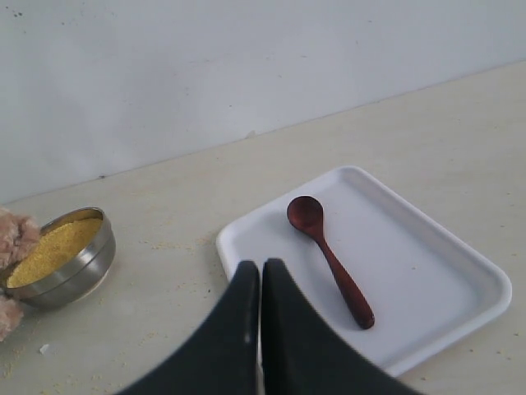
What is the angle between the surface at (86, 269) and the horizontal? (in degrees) 76 deg
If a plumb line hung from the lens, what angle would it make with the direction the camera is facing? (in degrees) 58 deg
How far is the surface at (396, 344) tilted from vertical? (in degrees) 89 deg
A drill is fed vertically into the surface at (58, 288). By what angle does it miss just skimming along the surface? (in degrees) 15 deg
